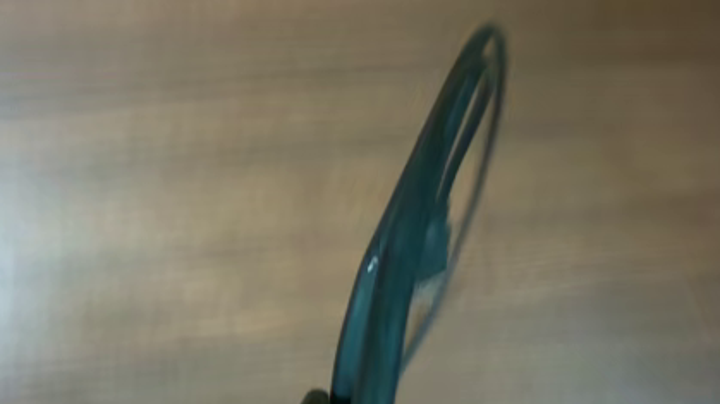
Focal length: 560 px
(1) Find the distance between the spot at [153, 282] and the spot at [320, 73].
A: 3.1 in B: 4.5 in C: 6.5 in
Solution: C
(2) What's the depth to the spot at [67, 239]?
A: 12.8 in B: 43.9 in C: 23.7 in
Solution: A
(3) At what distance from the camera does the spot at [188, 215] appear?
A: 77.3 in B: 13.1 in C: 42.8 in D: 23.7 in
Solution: B
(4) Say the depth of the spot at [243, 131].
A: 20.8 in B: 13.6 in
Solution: B
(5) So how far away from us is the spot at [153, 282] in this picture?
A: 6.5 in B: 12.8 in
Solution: B
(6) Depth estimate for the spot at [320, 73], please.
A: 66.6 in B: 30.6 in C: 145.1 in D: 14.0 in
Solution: D
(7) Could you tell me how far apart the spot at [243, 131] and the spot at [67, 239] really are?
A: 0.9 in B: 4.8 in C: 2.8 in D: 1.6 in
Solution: B
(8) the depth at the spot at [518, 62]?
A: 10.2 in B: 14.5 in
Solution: B
